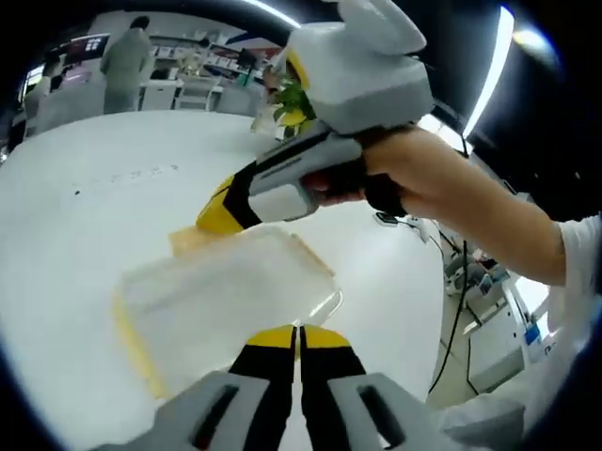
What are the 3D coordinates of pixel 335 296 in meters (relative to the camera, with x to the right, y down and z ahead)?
(0.053, 0.089, 0.266)

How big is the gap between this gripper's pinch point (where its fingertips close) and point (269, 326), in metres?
0.089

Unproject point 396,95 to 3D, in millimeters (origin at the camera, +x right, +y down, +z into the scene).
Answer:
(42, -59, 62)

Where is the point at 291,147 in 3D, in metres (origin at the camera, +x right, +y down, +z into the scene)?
(-0.005, -0.063, 0.135)

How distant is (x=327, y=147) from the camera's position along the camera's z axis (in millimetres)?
90

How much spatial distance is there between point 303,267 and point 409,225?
590mm

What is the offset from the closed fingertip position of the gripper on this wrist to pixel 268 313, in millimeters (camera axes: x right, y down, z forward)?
(-29, 38, 81)

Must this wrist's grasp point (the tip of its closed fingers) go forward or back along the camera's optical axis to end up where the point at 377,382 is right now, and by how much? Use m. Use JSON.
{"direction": "back", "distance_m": 0.074}

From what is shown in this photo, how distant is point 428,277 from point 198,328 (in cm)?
53.0

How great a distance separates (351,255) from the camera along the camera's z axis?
0.360 m

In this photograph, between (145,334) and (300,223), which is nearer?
(145,334)

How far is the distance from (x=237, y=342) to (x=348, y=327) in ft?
0.468

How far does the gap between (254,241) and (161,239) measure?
0.131 metres

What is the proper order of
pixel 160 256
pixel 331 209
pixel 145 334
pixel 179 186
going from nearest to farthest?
pixel 145 334 < pixel 160 256 < pixel 179 186 < pixel 331 209

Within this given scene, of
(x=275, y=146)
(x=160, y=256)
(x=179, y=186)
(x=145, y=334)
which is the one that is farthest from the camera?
(x=275, y=146)

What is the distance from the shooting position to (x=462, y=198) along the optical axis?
0.079 metres

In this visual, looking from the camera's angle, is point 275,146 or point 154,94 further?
point 154,94

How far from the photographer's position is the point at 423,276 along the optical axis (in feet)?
1.414

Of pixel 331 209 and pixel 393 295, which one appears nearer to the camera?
pixel 393 295

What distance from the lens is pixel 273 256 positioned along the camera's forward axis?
27.3cm

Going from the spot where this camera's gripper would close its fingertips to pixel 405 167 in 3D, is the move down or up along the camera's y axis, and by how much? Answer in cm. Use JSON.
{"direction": "up", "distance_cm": 8.3}

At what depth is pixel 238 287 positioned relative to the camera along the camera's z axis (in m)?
0.214

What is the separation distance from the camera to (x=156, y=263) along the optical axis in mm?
181

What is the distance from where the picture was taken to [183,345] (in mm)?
138

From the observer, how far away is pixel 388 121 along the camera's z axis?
0.074 metres

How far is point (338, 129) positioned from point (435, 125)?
558.1 centimetres

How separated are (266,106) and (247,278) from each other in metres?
0.676
